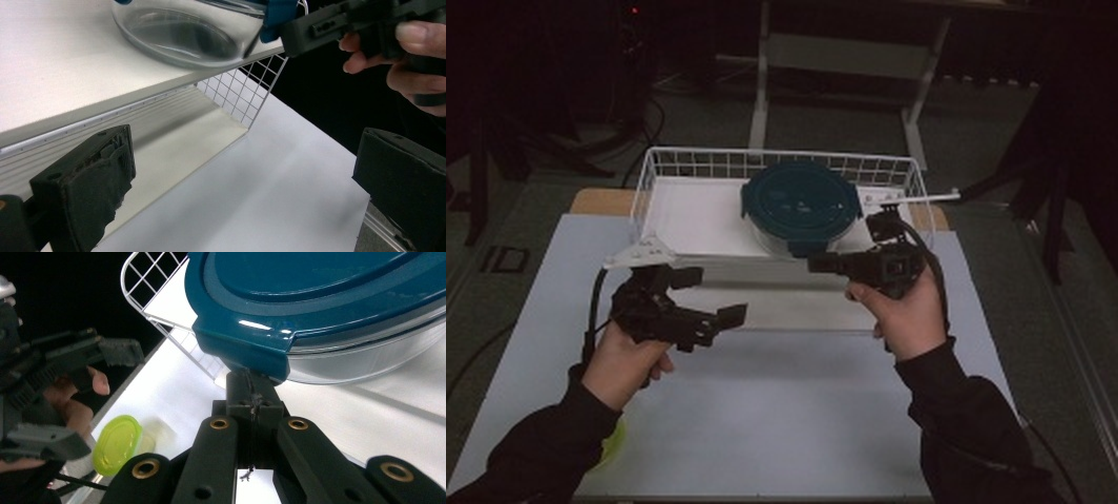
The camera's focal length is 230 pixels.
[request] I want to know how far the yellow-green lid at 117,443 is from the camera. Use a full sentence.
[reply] The camera sees the yellow-green lid at 117,443 at a depth of 40.0 cm.
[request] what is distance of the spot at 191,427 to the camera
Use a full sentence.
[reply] The spot at 191,427 is at a depth of 41.4 cm.
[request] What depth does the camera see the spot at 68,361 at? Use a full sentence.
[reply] The spot at 68,361 is at a depth of 19.8 cm.
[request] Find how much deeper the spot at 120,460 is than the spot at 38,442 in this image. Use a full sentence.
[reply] The distance from the camera to the spot at 120,460 exceeds that to the spot at 38,442 by 23.9 cm.
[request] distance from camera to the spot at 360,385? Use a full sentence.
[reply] The picture puts the spot at 360,385 at a depth of 30.1 cm.
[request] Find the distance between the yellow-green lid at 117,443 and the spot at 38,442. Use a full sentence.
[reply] The segment joining the yellow-green lid at 117,443 and the spot at 38,442 has a length of 28.6 cm.
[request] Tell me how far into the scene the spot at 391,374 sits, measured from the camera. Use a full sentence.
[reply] The spot at 391,374 lies at roughly 29.0 cm from the camera.
